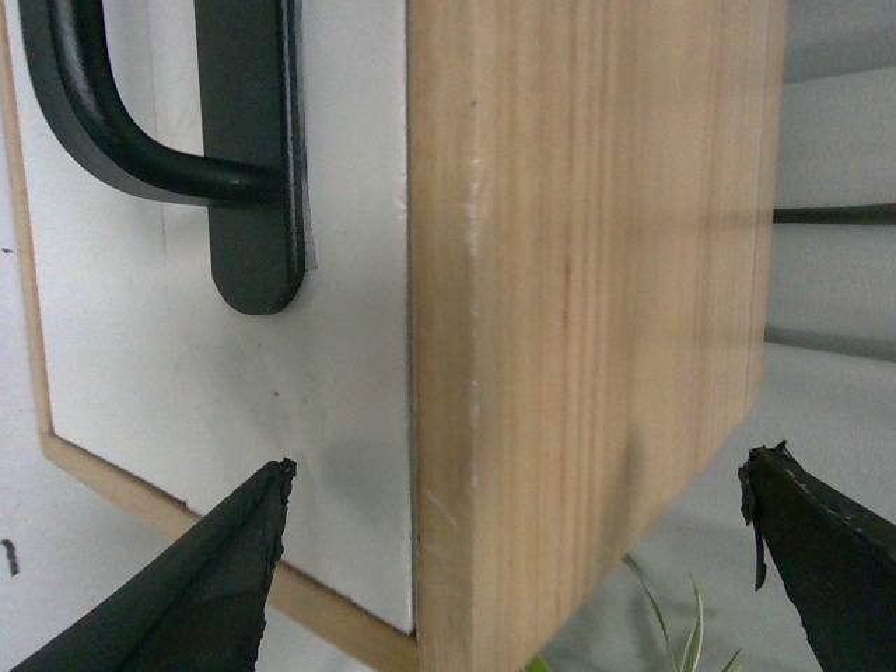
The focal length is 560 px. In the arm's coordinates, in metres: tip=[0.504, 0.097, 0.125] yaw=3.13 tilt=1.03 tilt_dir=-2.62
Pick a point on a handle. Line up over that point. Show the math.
Handle: at (249, 178)
Where the gripper would land: (492, 467)
Error right in the picture ≈ -0.026 m
Error up in the picture ≈ 0.050 m
Picture right, in the arm's axes = (cos(yaw), sin(yaw)) = (cos(3.13), sin(3.13)) = (-1.000, 0.012)
Picture up, in the arm's axes = (-sin(yaw), cos(yaw)) = (-0.012, -1.000)
Move = error right × picture right + error up × picture up = -0.026 × (-1.000, 0.012) + 0.050 × (-0.012, -1.000) = (0.025, -0.050) m
Target = tip + move = (0.504, 0.097) + (0.025, -0.050) = (0.529, 0.047) m
Length of the move = √(0.025² + (-0.050)²) = 0.056 m
Lined up before moving (within 0.02 m)? 0.056 ≥ 0.02, so no
